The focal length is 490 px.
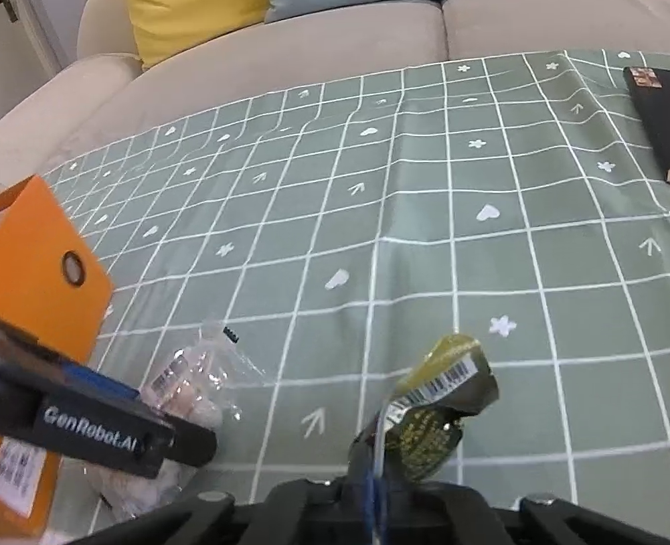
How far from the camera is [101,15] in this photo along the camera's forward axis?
3.789ft

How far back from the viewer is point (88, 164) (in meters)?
0.663

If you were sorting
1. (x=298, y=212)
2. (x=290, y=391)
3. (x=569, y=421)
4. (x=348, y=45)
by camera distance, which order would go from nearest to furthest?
(x=569, y=421) → (x=290, y=391) → (x=298, y=212) → (x=348, y=45)

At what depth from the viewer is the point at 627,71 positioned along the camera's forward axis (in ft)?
1.357

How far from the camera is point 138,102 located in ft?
2.574

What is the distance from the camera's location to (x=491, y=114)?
421 mm

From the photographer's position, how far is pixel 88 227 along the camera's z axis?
495 mm

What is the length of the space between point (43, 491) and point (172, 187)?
327mm

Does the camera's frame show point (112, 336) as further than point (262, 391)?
Yes

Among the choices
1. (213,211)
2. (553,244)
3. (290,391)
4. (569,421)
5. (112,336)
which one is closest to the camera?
(569,421)

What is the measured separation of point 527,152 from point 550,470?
10.07 inches

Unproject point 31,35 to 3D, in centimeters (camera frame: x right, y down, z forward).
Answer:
(-182.7, -148.4, 236.9)

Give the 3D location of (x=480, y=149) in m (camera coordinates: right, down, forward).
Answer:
(0.112, -0.099, 0.377)

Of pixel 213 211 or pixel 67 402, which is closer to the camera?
pixel 67 402

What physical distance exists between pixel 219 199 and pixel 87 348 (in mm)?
175

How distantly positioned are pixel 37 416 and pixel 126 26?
4.270ft

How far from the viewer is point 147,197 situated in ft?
1.631

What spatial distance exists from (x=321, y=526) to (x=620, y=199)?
0.296 metres

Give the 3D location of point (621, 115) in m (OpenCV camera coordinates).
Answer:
(0.239, -0.143, 0.365)

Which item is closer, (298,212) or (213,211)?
(298,212)

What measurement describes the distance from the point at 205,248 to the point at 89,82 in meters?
0.921

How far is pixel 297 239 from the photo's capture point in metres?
0.351

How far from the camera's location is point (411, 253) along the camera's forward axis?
0.303 m
